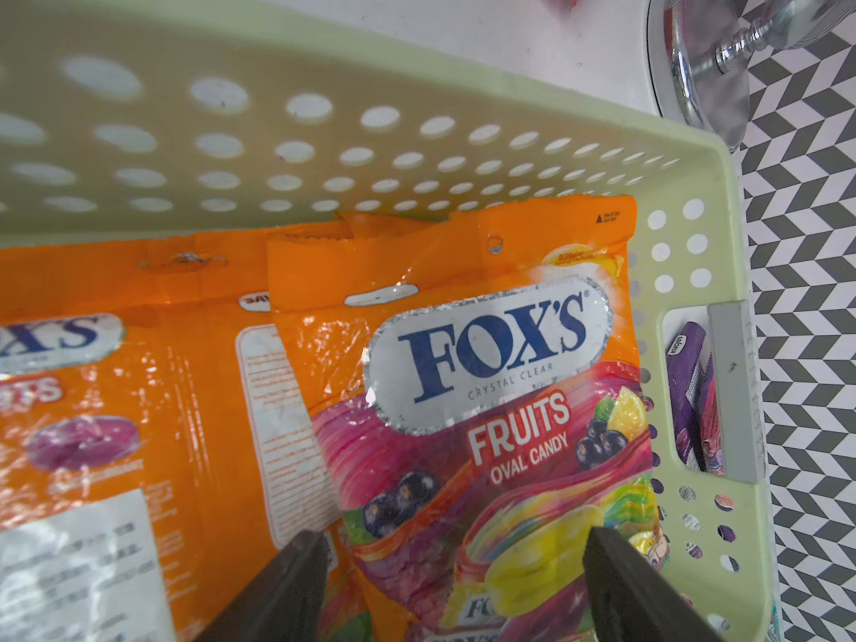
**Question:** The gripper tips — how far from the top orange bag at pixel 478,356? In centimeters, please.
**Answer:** Around 5.2 centimeters.

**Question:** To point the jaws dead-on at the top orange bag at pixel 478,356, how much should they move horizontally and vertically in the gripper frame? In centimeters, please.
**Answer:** Right: 1.4 centimeters; up: 2.9 centimeters.

